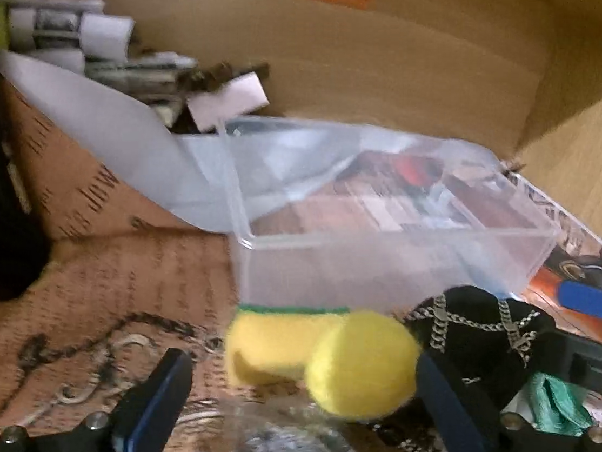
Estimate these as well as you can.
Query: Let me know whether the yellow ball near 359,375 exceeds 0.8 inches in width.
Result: Yes
